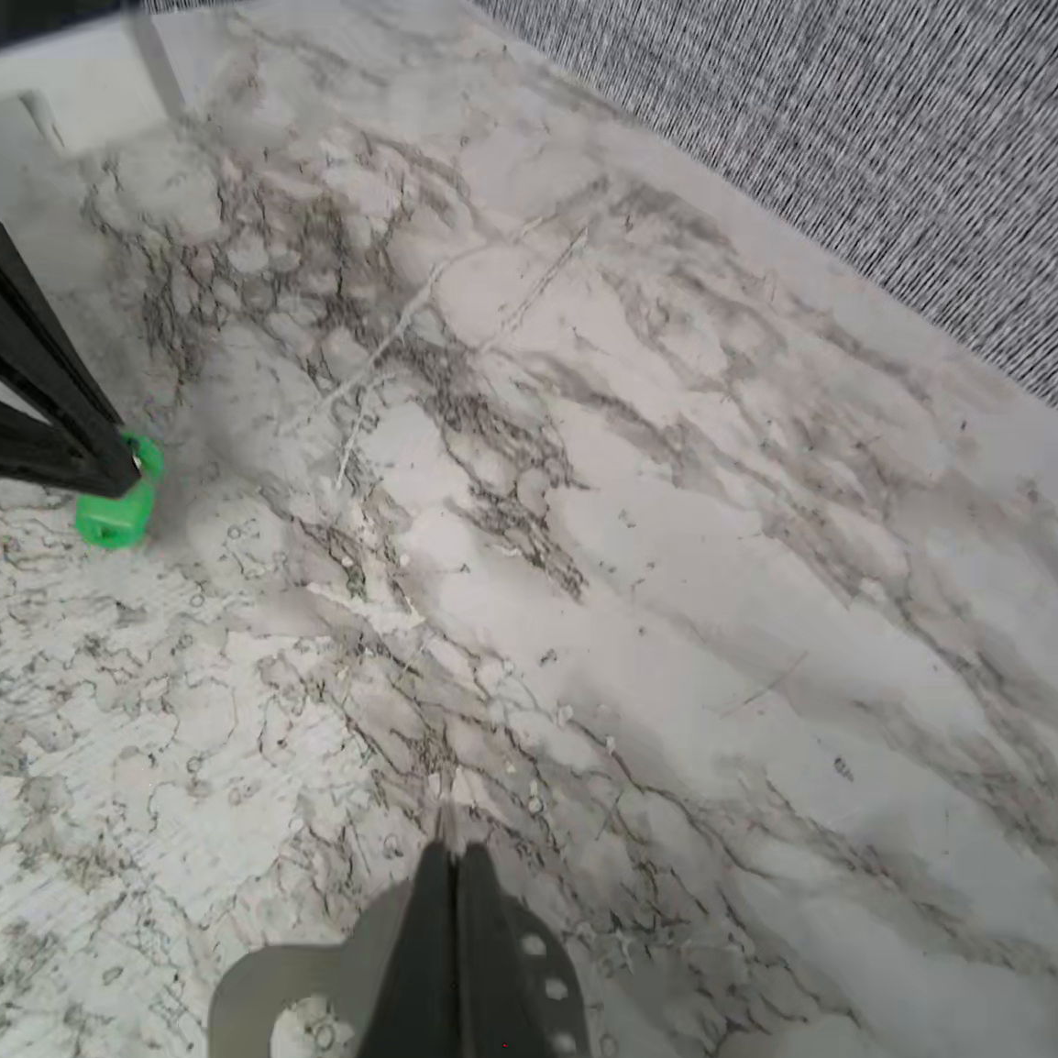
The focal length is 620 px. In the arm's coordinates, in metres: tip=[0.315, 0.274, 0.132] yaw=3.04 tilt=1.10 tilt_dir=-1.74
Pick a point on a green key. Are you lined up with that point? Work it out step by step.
Green key: pixel (114, 514)
Spot straight below the gripper: (407, 941)
Offset right in the picture ≈ -0.107 m
Offset up in the picture ≈ 0.115 m
Picture right, in the arm's axes = (cos(yaw), sin(yaw)) = (cos(3.04), sin(3.04)) = (-0.995, 0.101)
Picture up, in the arm's axes = (-sin(yaw), cos(yaw)) = (-0.101, -0.995)
Move = offset right × picture right + offset up × picture up = -0.107 × (-0.995, 0.101) + 0.115 × (-0.101, -0.995) = (0.095, -0.125) m
Target = tip + move = (0.315, 0.274) + (0.095, -0.125) = (0.410, 0.149) m
Distance to move = √(0.095² + (-0.125)²) = 0.157 m
Lined up (within 0.02 m)? 0.157 ≥ 0.02, so no
